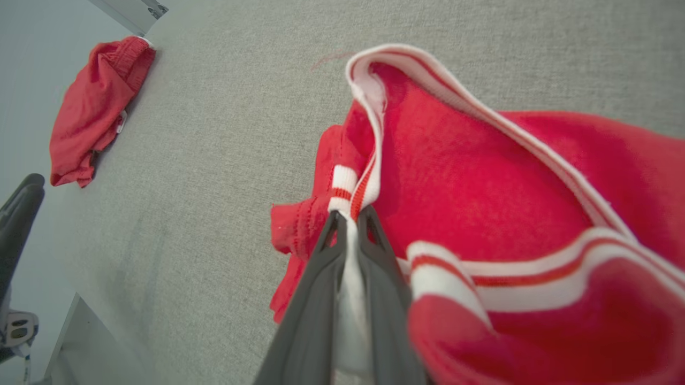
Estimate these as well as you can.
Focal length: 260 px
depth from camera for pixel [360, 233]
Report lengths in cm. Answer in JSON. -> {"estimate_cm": 8.5}
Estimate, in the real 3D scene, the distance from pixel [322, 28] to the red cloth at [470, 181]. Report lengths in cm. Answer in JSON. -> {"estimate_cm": 17.7}
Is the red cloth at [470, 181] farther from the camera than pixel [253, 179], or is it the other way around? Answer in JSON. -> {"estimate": "pixel [253, 179]"}
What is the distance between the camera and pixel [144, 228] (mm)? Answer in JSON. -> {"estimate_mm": 250}
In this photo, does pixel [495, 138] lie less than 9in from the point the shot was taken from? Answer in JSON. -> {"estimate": true}
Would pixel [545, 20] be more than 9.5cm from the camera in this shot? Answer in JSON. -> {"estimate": true}
